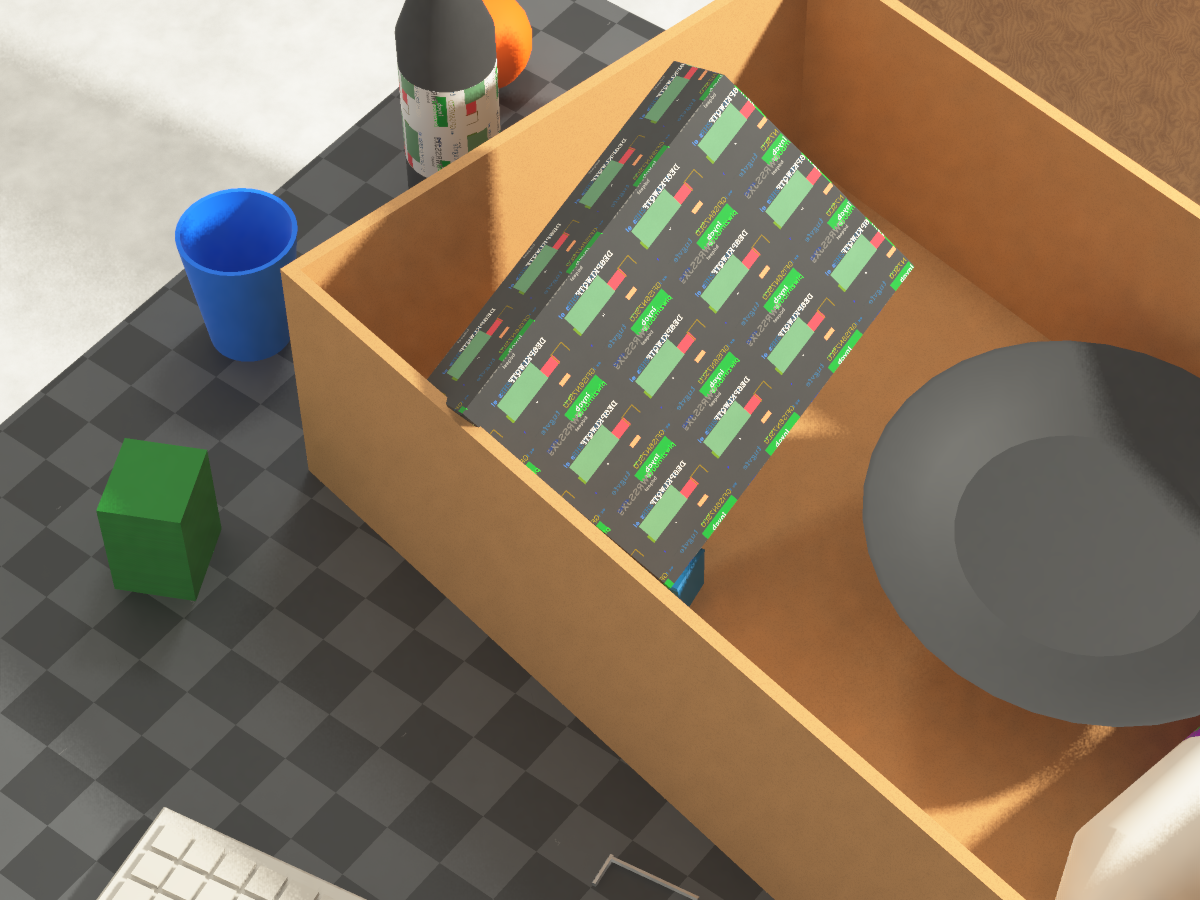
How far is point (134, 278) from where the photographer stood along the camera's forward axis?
111.11 inches

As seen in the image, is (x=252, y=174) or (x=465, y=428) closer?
(x=465, y=428)

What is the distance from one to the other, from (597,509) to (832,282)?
0.179 meters

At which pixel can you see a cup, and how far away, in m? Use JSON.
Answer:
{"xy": [239, 246], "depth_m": 1.705}

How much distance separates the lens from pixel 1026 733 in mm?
1524

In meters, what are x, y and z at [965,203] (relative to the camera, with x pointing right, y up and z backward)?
(0.220, 0.148, -1.699)

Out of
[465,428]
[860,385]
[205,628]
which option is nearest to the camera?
[465,428]

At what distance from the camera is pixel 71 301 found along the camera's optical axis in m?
2.803

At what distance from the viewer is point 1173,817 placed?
4.547 feet

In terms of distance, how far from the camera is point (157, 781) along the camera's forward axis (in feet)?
4.968

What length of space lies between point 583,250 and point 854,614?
27.4 centimetres

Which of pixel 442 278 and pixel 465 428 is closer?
pixel 465 428

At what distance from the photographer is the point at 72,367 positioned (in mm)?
1706

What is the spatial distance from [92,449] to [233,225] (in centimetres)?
15.9

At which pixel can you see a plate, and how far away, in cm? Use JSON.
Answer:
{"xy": [1049, 529], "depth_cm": 152.4}

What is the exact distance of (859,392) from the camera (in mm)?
1682

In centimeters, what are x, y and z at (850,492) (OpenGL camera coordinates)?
(14.5, -2.5, -163.3)

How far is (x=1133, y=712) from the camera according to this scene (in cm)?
144.4

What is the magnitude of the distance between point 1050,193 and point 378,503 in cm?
42.5
